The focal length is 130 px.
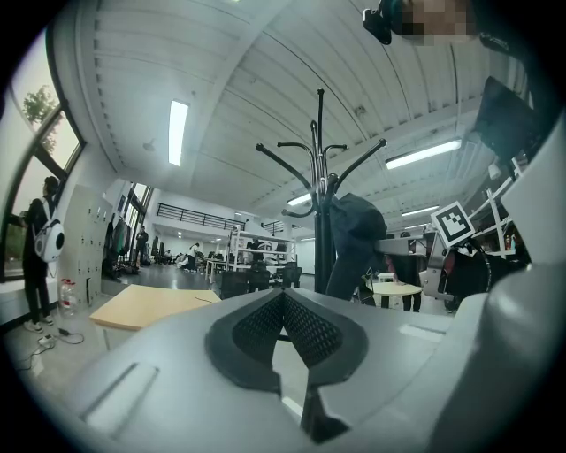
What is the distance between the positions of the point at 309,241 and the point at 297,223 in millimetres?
925

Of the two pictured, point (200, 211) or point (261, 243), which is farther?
point (200, 211)

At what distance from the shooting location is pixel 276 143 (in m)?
1.85

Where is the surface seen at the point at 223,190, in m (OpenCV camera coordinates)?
(-1.514, -0.845, 3.201)

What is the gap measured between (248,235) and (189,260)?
11.991ft

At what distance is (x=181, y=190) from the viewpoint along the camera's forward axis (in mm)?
2965

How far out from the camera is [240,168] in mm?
2413

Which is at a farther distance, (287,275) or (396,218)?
(396,218)

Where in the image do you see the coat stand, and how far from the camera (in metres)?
(320, 177), 0.364 metres

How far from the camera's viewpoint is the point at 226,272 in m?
2.16

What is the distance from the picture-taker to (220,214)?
515.3 centimetres

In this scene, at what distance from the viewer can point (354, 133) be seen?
4.985 ft

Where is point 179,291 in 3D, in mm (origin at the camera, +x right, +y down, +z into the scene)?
(-1194, 793, 1230)

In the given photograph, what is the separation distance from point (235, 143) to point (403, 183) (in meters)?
3.59

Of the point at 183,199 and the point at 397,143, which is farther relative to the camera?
the point at 183,199

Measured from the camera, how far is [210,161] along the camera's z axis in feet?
7.16

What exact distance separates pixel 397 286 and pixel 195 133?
3584 mm

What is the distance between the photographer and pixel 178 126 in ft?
3.45
